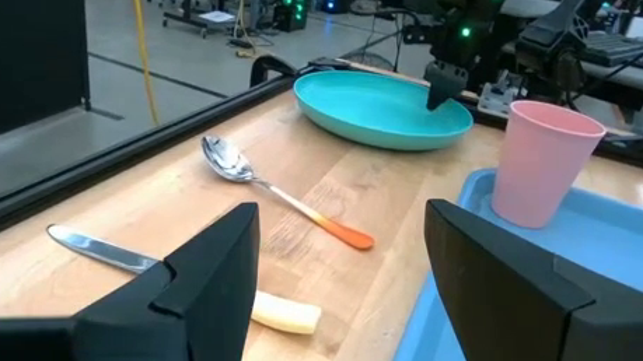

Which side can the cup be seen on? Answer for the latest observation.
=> right
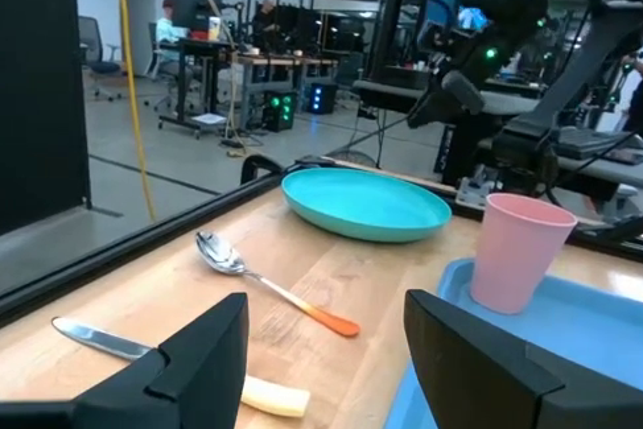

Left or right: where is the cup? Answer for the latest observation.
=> right
